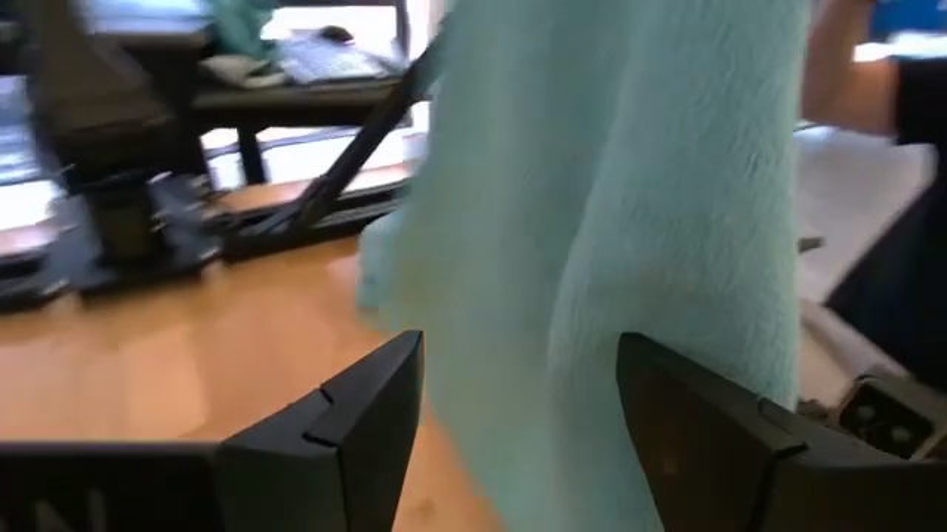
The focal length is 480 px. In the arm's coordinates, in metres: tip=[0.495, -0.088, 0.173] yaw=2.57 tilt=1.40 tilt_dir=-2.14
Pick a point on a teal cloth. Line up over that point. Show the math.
Teal cloth: pixel (594, 223)
Spot straight below the gripper: below the picture
Offset right in the picture: about 0.015 m
Offset up in the picture: about 0.013 m
Picture right, in the arm's axes = (cos(yaw), sin(yaw)) = (cos(2.57), sin(2.57)) = (-0.841, 0.541)
Picture up, in the arm's axes = (-sin(yaw), cos(yaw)) = (-0.541, -0.841)
Move = offset right * picture right + offset up * picture up = 0.015 * (-0.841, 0.541) + 0.013 * (-0.541, -0.841) = (-0.020, -0.003) m
Target = tip + move = (0.495, -0.088) + (-0.020, -0.003) = (0.475, -0.091) m
Distance to move = sqrt((-0.020)^2 + (-0.003)^2) = 0.02022 m
Lined up before moving (within 0.02 m)? 0.02022 >= 0.02, so no
